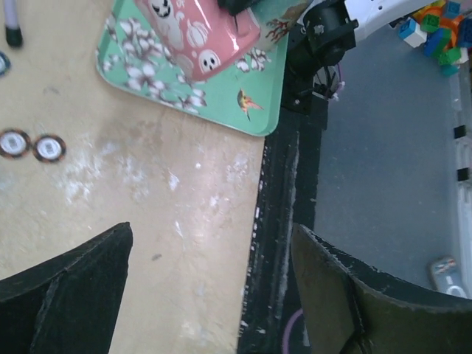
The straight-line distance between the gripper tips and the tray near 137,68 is 41 centimeters.
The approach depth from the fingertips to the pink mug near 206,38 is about 18 centimeters.
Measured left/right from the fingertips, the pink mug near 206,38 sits 1 centimeter to the left.
